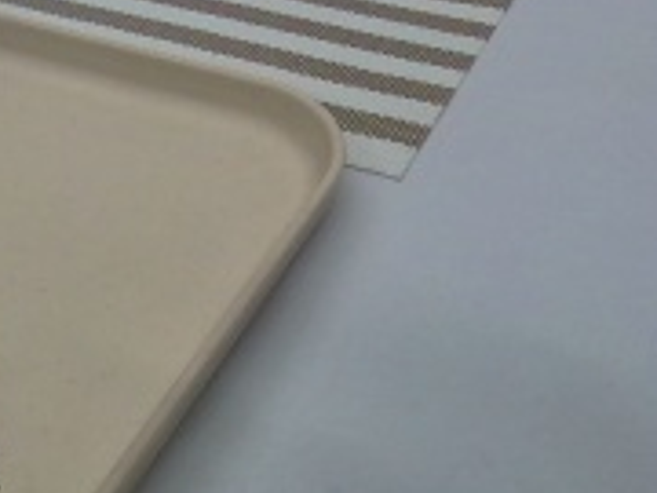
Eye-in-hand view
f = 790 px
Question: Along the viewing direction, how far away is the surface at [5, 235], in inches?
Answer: 7.2 in

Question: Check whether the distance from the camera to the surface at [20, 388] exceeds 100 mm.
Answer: yes

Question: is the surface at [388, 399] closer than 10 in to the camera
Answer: yes

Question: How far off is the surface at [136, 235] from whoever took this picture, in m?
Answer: 0.185 m

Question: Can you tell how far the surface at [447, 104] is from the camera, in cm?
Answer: 23.7 cm

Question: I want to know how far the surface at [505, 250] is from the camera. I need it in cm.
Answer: 19.0 cm

